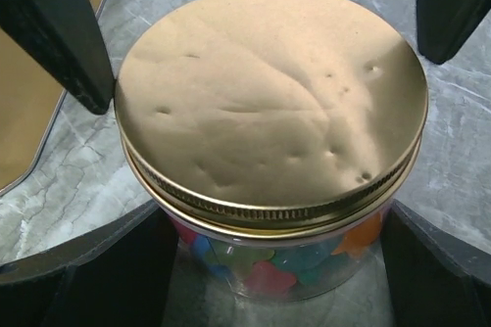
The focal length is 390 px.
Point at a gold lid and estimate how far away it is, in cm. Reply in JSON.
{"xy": [271, 103], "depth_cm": 9.4}
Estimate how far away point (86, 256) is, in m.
0.085
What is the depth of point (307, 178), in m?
0.082
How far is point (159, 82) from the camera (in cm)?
9.8
